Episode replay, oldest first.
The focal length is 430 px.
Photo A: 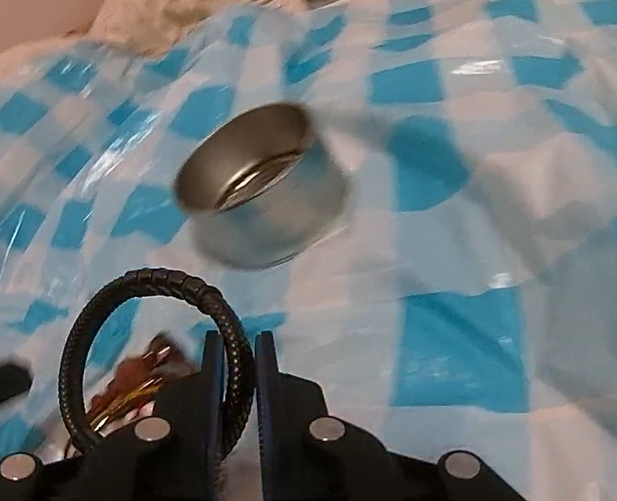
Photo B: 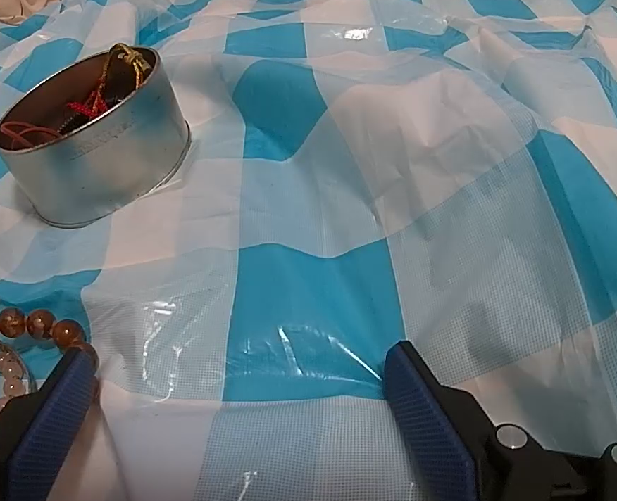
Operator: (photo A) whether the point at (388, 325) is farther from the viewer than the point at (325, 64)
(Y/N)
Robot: N
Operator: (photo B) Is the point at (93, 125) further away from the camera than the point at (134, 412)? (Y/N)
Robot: Y
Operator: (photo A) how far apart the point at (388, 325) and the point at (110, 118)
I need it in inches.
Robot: Approximately 18.6 inches
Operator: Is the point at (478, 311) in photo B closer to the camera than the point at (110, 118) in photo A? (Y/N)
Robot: Y
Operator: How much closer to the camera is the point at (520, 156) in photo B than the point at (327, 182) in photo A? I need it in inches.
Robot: 5.1 inches
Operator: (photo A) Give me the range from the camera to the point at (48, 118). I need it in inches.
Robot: Approximately 16.8 inches
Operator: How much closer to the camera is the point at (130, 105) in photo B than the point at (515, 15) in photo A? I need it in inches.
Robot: 5.5 inches
